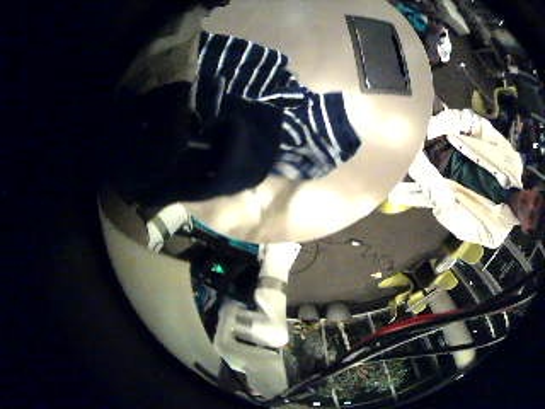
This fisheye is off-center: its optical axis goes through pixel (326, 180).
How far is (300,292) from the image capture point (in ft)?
5.812

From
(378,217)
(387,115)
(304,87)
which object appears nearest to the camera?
(304,87)

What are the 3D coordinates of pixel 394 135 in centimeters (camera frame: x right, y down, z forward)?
(15.6, -10.4, 26.7)

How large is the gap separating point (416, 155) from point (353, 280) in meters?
2.239

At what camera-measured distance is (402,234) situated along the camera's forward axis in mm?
1447

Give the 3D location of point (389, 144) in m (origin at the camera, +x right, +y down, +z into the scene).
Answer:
(0.144, -0.084, 0.273)

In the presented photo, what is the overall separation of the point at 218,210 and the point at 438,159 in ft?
2.774

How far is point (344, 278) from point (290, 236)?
77.69 inches

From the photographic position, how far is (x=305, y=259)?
56.71 inches

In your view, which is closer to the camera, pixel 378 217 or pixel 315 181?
pixel 315 181

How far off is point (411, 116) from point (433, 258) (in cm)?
316.5

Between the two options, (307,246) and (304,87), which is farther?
(307,246)

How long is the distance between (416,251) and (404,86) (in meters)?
2.385

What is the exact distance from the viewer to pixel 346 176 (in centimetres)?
28.9

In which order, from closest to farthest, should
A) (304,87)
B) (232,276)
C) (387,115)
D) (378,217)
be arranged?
(304,87)
(387,115)
(232,276)
(378,217)

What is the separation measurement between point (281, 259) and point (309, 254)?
122.1cm

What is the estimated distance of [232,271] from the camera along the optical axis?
1.139ft

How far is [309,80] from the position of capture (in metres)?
0.211

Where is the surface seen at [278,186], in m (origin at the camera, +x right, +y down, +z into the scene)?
(-0.110, 0.015, 0.279)

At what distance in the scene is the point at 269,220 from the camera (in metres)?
0.309

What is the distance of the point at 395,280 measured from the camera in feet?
5.756

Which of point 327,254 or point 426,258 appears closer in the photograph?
point 327,254

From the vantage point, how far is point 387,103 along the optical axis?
240 millimetres
